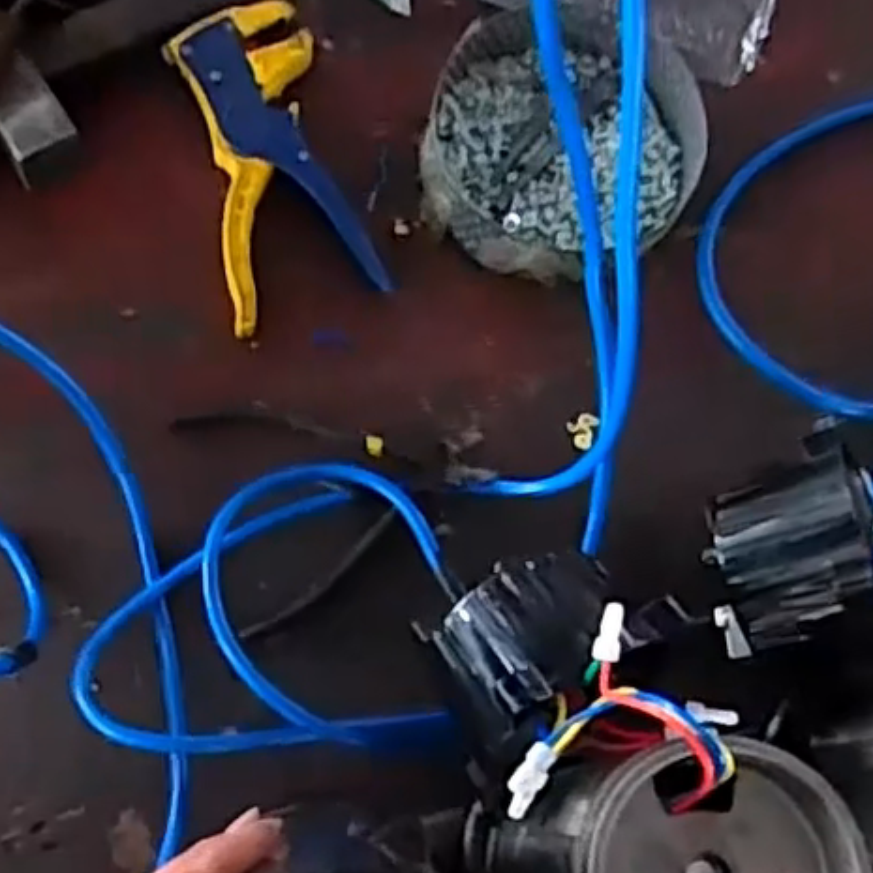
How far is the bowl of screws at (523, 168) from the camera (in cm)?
58.8
